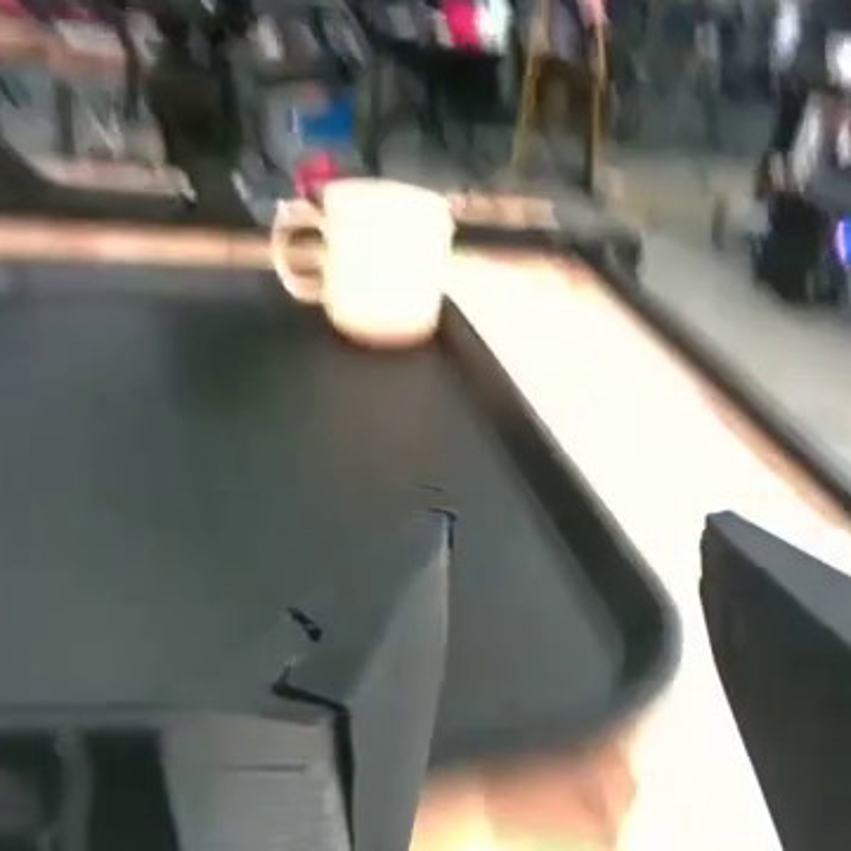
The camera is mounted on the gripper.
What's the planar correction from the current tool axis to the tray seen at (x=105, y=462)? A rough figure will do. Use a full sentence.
In the end effector's frame, pointing the fingers straight at the tray seen at (x=105, y=462) calls for a shift of 9 inches left and 4 inches down.

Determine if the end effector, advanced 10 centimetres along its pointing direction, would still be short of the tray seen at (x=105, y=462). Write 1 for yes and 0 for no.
1

